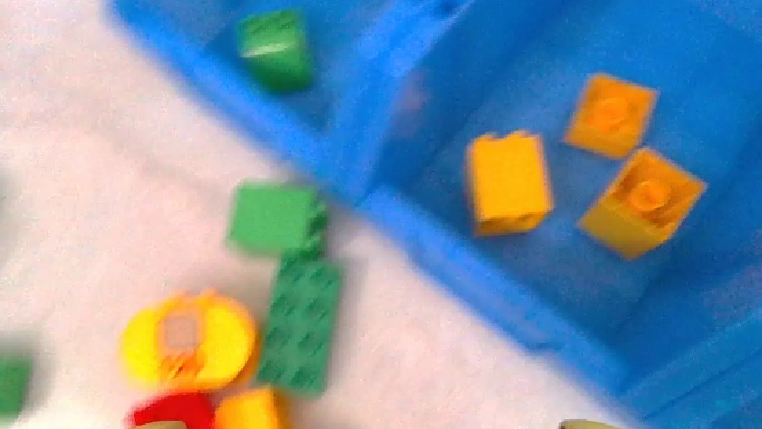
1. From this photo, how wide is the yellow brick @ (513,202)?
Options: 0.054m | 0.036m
0.036m
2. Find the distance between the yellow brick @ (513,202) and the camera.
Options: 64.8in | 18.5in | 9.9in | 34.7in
9.9in
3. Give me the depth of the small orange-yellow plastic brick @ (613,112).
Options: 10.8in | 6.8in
10.8in
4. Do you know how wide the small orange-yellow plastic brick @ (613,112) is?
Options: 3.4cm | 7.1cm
3.4cm
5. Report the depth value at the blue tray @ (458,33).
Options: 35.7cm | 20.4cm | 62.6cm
20.4cm
